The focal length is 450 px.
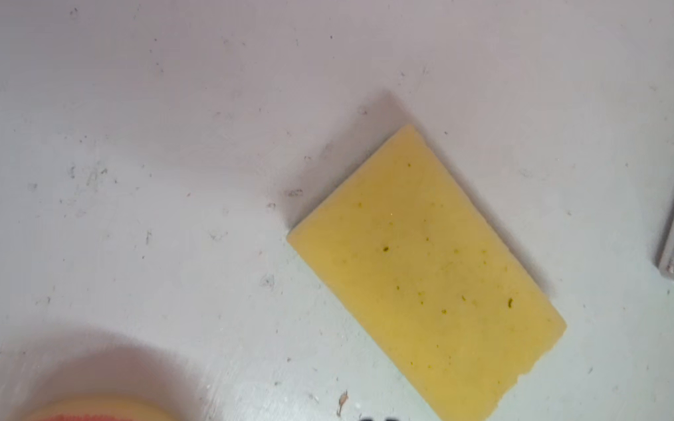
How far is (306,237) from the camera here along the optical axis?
0.185 metres

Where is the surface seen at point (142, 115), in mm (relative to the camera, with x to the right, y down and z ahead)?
(-82, -38, 196)

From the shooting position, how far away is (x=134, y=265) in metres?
0.198

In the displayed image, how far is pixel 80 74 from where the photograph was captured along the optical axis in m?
0.193

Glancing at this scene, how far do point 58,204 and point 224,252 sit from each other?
69mm

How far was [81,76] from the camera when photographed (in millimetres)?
193

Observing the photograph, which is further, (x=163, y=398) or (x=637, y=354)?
(x=637, y=354)

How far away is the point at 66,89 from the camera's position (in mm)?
193

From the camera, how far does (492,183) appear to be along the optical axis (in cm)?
21.2

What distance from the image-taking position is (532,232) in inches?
8.46

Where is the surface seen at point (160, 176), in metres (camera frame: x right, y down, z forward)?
(-0.075, -0.014, 0.198)

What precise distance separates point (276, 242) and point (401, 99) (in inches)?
3.32

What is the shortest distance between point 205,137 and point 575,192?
18.0 centimetres

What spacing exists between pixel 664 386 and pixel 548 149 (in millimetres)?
135

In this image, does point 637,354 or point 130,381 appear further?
point 637,354

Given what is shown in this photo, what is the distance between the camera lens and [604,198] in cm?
21.8

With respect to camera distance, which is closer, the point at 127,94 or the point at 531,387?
the point at 127,94

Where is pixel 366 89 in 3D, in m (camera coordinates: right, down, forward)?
(0.014, -0.053, 0.205)

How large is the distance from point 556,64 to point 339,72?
109mm

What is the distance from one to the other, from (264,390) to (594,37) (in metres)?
0.227

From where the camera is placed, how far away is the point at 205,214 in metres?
0.200
